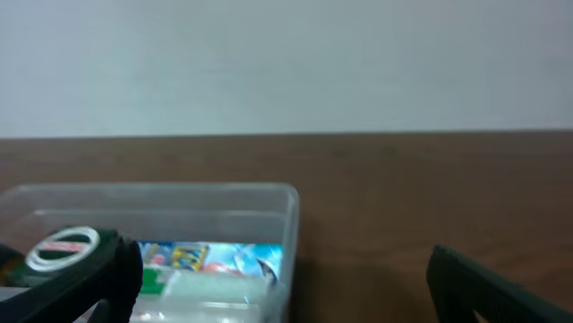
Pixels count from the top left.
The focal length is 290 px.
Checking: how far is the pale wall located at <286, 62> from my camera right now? 56.5 centimeters
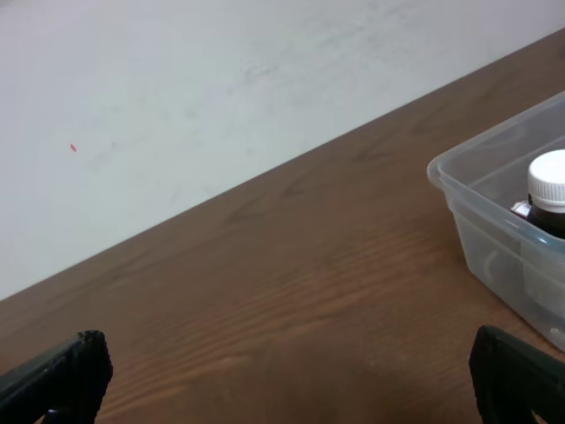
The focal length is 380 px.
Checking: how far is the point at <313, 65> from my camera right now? 58.0 centimeters
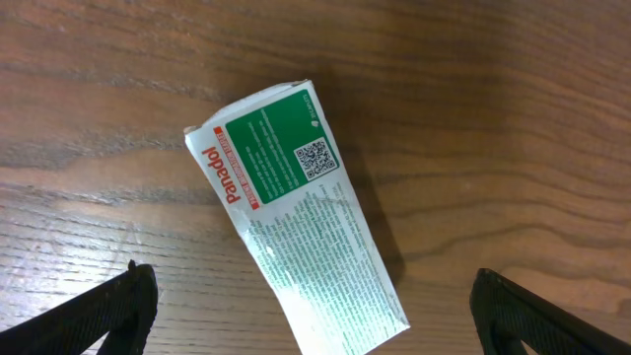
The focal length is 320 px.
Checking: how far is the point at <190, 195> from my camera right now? 14.5 centimeters
